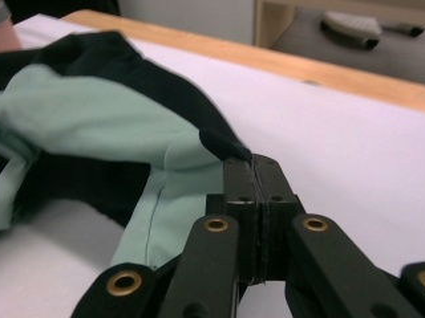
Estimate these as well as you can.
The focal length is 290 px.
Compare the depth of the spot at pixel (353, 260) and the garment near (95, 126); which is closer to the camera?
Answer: the spot at pixel (353, 260)
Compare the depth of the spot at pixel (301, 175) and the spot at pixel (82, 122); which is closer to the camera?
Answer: the spot at pixel (82, 122)
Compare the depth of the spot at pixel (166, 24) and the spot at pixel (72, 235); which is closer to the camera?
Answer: the spot at pixel (72, 235)
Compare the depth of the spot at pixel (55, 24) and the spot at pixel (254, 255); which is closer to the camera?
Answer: the spot at pixel (254, 255)
